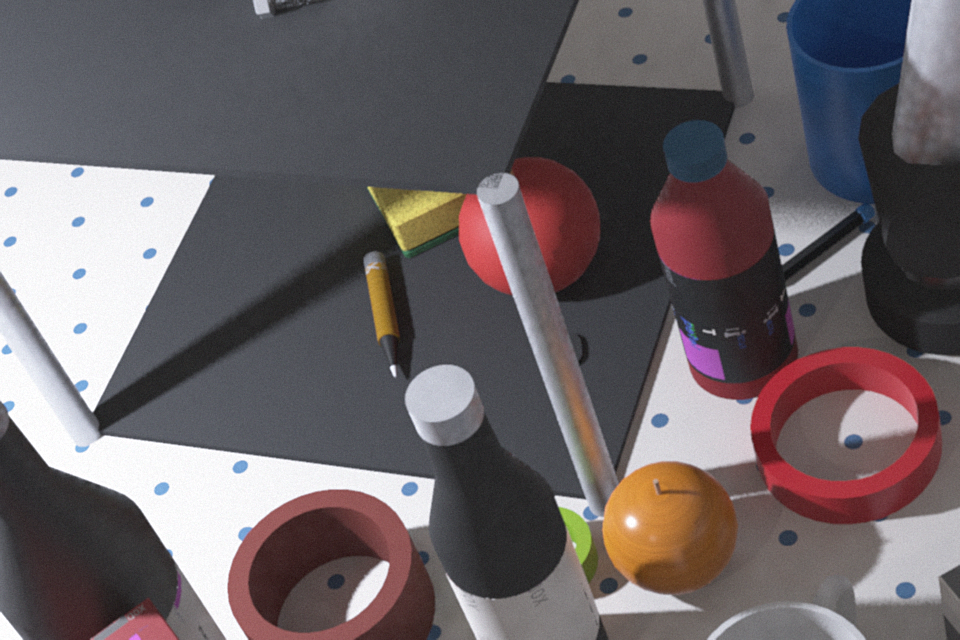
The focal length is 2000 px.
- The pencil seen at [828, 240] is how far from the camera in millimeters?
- roughly 1136 mm
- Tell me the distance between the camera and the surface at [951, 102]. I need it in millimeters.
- roughly 958 mm
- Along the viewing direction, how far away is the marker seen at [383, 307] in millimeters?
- roughly 1174 mm
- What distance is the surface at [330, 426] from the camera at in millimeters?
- roughly 1143 mm
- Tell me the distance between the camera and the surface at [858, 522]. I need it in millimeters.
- roughly 1022 mm
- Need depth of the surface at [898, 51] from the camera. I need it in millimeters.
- roughly 1170 mm
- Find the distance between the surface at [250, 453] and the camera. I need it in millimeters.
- roughly 1149 mm
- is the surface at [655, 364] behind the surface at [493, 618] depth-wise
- yes
